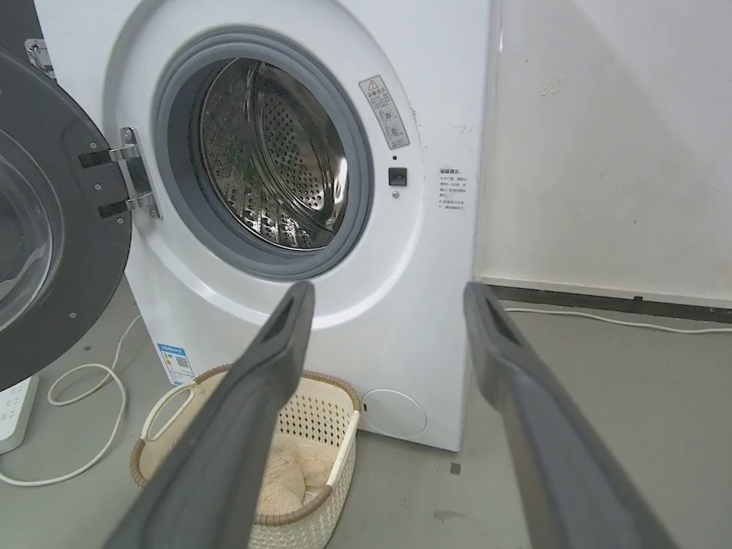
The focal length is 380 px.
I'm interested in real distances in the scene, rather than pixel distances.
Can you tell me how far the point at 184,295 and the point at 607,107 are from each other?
36.15 inches

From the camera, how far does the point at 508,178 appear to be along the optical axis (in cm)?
89.7

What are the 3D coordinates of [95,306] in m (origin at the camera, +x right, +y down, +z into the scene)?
(-0.408, 0.048, 0.572)

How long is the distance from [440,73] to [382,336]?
1.136 feet

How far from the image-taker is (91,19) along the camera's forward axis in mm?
473

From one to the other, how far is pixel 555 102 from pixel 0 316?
3.401 feet

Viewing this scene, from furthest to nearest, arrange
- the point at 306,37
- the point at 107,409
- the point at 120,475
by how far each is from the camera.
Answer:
the point at 107,409 > the point at 120,475 > the point at 306,37

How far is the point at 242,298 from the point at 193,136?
0.878ft

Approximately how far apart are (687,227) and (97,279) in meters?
1.17

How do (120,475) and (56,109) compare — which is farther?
(120,475)

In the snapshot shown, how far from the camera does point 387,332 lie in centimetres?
54.3

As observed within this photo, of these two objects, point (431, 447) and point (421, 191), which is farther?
point (431, 447)

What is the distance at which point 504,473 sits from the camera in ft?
2.01

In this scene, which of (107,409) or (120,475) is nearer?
(120,475)

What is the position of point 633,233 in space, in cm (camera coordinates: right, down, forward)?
(63.5, -9.7, 85.8)

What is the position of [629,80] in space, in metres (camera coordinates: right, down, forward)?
(0.537, -0.396, 0.725)

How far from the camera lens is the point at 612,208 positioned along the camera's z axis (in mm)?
849

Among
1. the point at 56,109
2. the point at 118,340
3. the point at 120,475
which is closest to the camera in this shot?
the point at 56,109

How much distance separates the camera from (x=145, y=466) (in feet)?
1.71

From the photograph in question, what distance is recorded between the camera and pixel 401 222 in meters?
0.47

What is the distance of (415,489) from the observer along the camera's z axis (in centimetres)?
60.4

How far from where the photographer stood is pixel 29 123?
1.490 feet

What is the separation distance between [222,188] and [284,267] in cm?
20.9
